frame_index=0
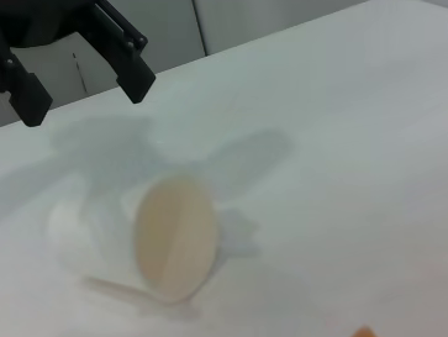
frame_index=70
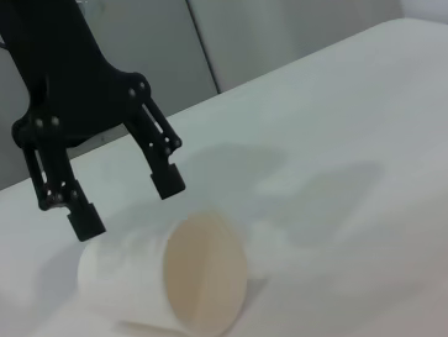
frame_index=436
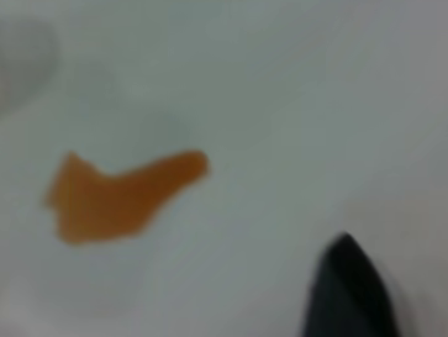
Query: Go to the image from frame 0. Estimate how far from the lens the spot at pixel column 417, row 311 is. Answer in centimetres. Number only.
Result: 38.2
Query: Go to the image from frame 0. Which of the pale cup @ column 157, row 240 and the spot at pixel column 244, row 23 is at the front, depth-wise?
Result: pale cup @ column 157, row 240
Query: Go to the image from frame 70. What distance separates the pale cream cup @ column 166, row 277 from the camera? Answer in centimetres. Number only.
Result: 40.2
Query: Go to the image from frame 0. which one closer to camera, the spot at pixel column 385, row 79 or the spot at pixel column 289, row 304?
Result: spot at pixel column 289, row 304
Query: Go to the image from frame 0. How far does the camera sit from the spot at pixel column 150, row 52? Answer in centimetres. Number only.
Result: 214.9
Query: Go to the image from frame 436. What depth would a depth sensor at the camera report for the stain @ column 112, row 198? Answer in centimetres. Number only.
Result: 32.5
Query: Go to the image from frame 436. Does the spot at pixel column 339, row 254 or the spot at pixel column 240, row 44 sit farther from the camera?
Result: spot at pixel column 240, row 44
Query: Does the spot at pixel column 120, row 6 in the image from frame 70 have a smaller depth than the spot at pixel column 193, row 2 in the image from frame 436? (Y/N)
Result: N
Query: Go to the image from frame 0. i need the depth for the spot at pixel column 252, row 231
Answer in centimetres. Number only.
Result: 47.3
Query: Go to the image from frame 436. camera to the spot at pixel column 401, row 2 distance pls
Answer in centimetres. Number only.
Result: 34.6
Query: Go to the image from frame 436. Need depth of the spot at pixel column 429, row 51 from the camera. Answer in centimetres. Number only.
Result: 32.7
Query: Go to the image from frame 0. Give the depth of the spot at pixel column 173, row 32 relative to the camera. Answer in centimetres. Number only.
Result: 214.7
